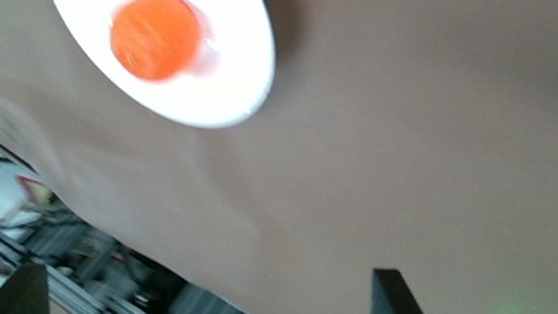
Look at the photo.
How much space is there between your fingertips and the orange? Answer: Around 276 millimeters, I'd say.
